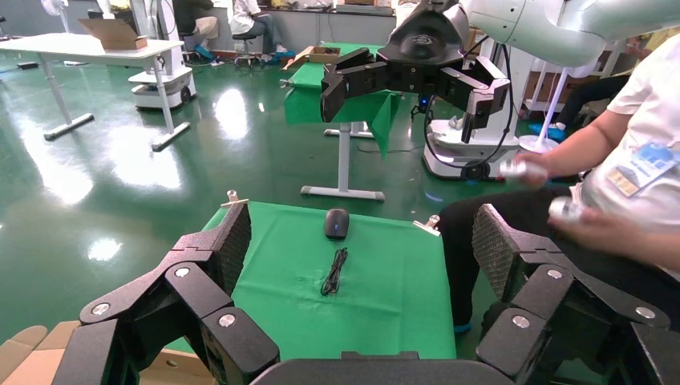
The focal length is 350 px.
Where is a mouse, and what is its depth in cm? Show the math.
Pixel: (337, 223)
Endpoints: (337, 208), (337, 239)
Span in pixels = 239 - 208 = 31 px
True span ≈ 8.0 cm
Depth = focal length * true span / span in pixels = 350 * 8.0 / 31 = 90.3 cm
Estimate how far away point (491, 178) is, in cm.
259.1
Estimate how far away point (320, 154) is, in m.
2.956
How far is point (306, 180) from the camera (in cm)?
259.4
